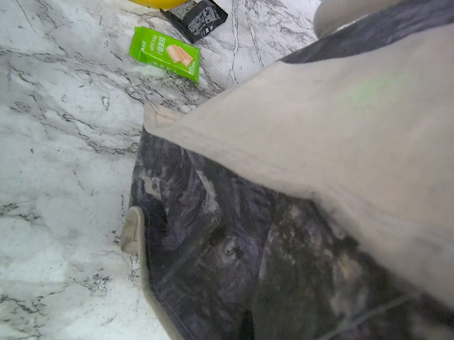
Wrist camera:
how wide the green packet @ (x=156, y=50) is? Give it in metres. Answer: 0.041 metres
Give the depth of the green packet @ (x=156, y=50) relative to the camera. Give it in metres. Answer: 0.265 metres
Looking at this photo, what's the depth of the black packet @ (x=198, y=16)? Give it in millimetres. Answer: 292 millimetres
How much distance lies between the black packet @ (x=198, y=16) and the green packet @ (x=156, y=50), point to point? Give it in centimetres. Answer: 7.9 centimetres
